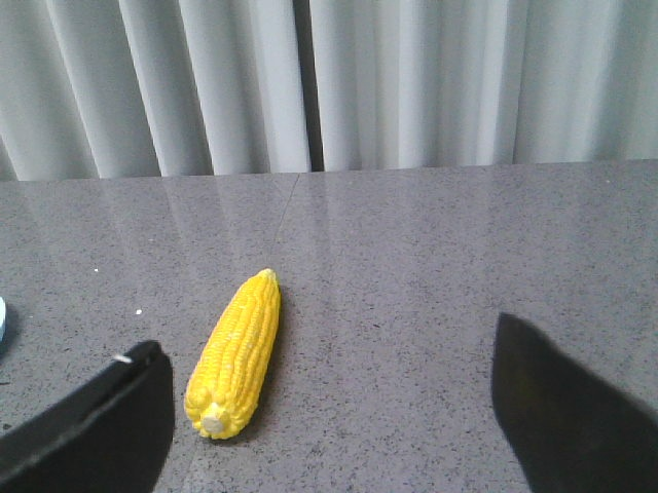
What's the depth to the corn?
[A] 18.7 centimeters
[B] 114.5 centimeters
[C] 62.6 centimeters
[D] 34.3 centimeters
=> D
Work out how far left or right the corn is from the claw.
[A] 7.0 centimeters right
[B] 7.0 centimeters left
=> B
